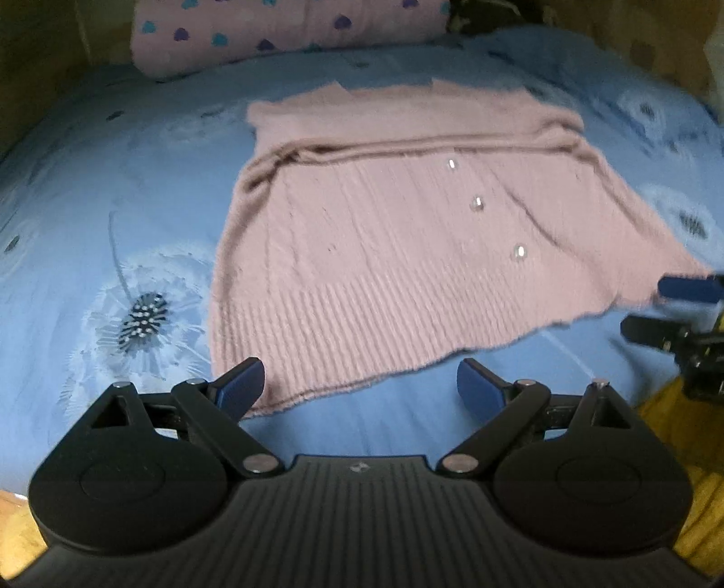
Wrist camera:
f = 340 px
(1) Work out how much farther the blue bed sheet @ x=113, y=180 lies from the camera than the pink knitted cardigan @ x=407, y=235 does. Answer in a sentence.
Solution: The distance from the camera to the blue bed sheet @ x=113, y=180 minus the distance to the pink knitted cardigan @ x=407, y=235 comes out to 11.1 centimeters.
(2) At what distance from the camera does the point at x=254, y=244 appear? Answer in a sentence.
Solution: The point at x=254, y=244 lies at roughly 25.4 centimeters from the camera.
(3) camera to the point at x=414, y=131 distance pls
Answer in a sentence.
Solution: The point at x=414, y=131 sits 34.8 centimeters from the camera.
